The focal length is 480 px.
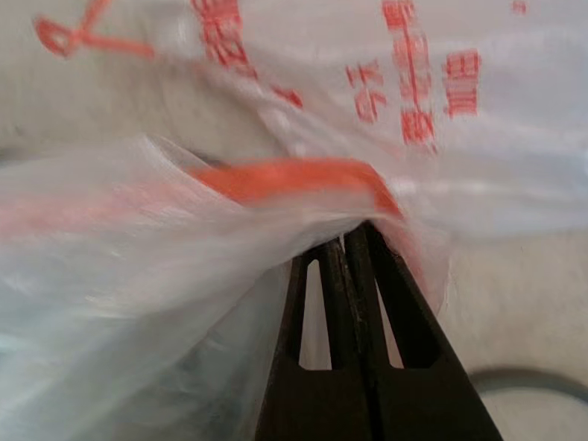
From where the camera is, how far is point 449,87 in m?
0.28

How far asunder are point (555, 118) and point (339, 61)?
4.85 inches

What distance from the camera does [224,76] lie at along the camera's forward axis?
0.955 feet

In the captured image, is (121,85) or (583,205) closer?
(583,205)

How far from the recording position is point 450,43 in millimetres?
280

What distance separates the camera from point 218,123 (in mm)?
385

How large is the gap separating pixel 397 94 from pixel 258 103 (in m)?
0.08

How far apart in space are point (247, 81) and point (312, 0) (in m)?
0.06

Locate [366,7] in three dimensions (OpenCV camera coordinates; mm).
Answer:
(41, -121, 276)

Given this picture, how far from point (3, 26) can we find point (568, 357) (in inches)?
20.75

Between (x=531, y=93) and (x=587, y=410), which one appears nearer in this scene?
(x=531, y=93)

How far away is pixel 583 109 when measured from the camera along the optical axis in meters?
0.26

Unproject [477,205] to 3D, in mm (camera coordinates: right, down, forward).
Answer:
(110, -9, 287)

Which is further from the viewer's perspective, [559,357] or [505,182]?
[559,357]

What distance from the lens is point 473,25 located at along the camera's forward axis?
0.28 m

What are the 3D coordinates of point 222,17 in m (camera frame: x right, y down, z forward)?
(-0.042, -0.120, 0.289)

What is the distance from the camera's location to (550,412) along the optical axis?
0.38m

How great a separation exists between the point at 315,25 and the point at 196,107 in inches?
5.51

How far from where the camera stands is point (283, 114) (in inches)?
11.58

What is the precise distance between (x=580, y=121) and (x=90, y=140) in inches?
13.62

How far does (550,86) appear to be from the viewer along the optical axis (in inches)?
10.46
